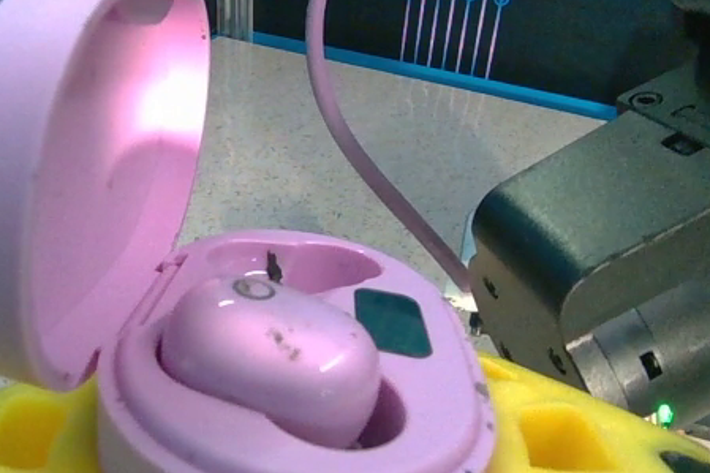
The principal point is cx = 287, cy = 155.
1. xyz of the pale earbud relative to the camera, in inches, axes x right, y up, z backward.
-0.1, -0.6, -2.1
